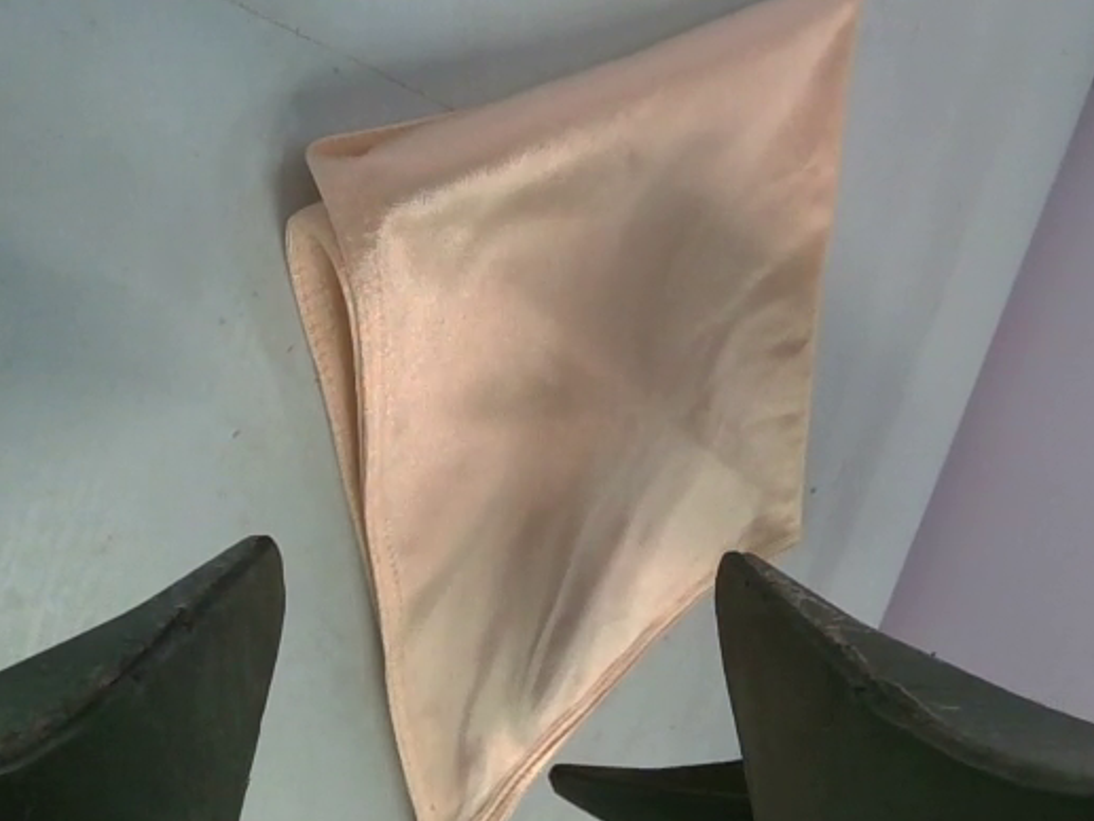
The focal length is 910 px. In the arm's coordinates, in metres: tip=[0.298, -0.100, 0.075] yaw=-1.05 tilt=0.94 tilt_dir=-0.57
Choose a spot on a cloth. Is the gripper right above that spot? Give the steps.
Cloth: at (557, 252)
Spot straight below the gripper: (243, 450)
Gap right in the image: about 0.106 m
Gap up in the image: about 0.019 m
Image right, in the arm's axes = (cos(yaw), sin(yaw)) = (cos(-1.05), sin(-1.05)) = (0.498, -0.867)
Image up, in the arm's axes = (-sin(yaw), cos(yaw)) = (0.867, 0.498)
Move = gap right * image right + gap up * image up = 0.106 * (0.498, -0.867) + 0.019 * (0.867, 0.498) = (0.069, -0.082) m
Goal = tip + move = (0.298, -0.100) + (0.069, -0.082) = (0.367, -0.182) m
Length of the move = sqrt(0.069^2 + (-0.082)^2) = 0.107 m
Lined up (within 0.02 m)? 0.107 >= 0.02, so no
